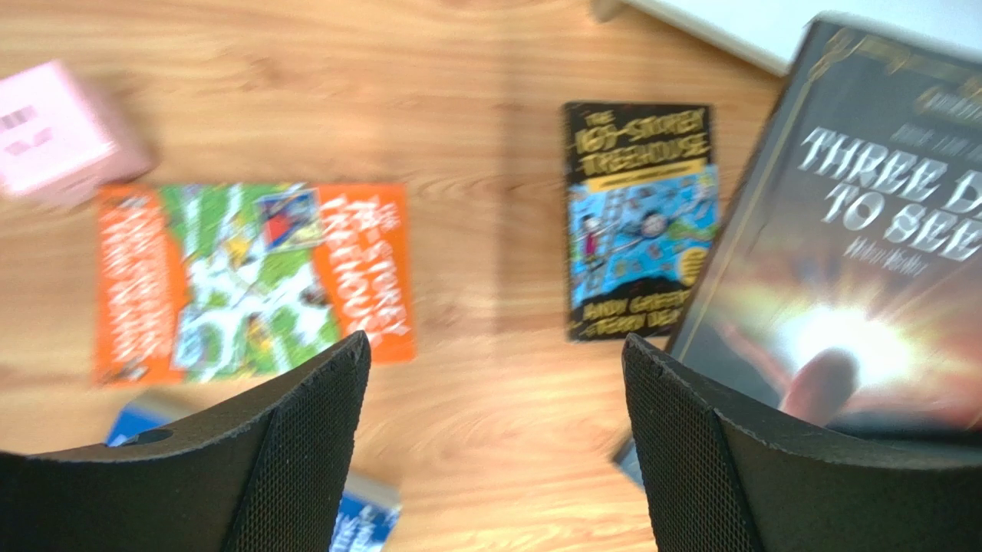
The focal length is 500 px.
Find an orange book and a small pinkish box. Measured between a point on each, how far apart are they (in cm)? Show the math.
Orange book: pixel (254, 269), depth ≈ 33.7 cm
Small pinkish box: pixel (73, 148), depth ≈ 28.3 cm
Difference across the image ≈ 10.5 cm
Depth difference = 33.7 − 28.3 = 5.4 cm
Total distance = √(difference across the image² + depth difference²) = √(10.5² + 5.4²) = 11.8 cm
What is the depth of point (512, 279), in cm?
41.3
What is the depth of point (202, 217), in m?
0.331
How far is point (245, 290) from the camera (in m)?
0.334
